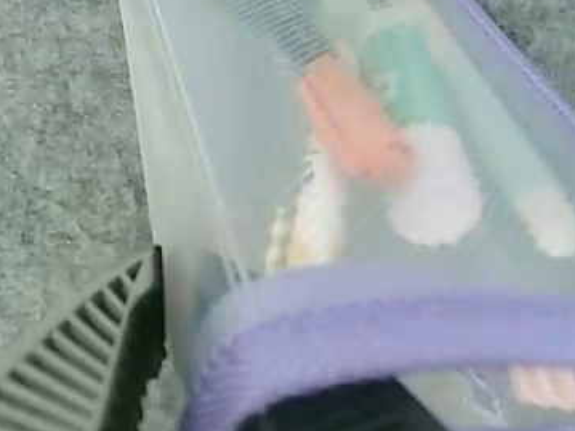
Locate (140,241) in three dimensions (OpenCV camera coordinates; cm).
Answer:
(-5.3, 0.9, 25.9)

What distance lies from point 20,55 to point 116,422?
0.618ft

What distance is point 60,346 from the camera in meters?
0.10

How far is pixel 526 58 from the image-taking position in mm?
292

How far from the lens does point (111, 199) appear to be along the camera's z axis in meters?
0.26

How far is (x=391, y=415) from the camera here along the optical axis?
95 millimetres

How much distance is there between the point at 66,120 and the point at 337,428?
0.628 ft

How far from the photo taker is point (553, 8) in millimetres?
295

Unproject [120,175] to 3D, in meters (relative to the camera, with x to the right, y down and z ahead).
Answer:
(-0.060, -0.014, 0.257)

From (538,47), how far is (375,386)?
232 mm

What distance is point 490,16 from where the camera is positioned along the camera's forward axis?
11.35 inches

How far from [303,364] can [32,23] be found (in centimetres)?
20.2

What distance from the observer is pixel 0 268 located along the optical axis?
0.814ft

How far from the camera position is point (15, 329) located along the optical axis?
24.9cm

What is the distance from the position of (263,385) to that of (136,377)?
2.6 cm

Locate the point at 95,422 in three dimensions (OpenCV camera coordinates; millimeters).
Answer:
(-23, 25, 89)

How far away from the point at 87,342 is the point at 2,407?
16 millimetres

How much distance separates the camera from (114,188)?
256mm
